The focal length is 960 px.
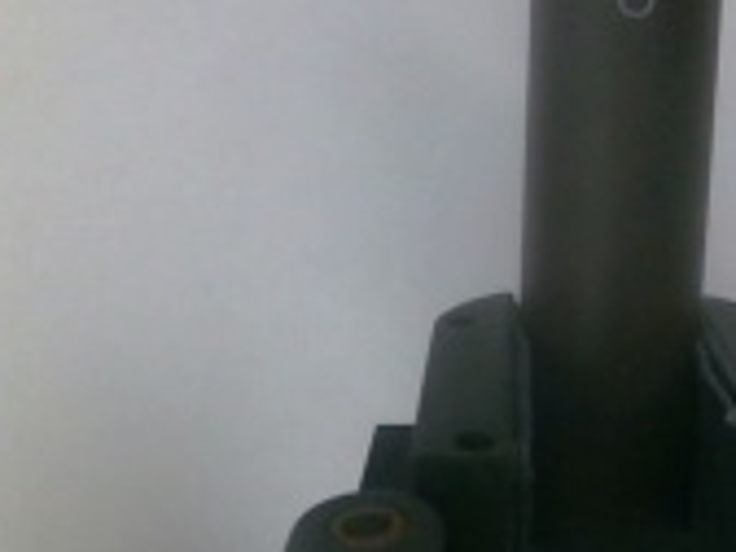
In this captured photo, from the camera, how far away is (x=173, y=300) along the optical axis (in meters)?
0.192

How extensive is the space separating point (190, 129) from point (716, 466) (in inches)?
5.86

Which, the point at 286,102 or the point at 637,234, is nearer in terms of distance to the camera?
the point at 637,234

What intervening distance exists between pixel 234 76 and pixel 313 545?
152mm

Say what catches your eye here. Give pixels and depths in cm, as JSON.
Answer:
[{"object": "smooth dark cylindrical pen", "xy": [619, 72], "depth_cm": 7.1}]

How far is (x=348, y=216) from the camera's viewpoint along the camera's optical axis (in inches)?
7.47

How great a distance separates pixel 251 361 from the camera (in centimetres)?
18.5

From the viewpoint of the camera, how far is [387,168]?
0.627 ft

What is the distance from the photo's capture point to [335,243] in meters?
0.189

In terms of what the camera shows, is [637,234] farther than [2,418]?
No

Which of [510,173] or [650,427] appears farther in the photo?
[510,173]

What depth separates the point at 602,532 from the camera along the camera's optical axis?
0.084 m

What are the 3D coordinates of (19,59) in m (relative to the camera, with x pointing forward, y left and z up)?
(0.218, 0.072, 0.046)

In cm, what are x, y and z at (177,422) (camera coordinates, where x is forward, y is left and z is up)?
(18.5, 3.5, -2.8)

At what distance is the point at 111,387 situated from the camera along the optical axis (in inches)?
7.46

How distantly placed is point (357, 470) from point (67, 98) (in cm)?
10.1

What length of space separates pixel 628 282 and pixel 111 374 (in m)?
0.136

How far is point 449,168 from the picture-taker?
188 millimetres
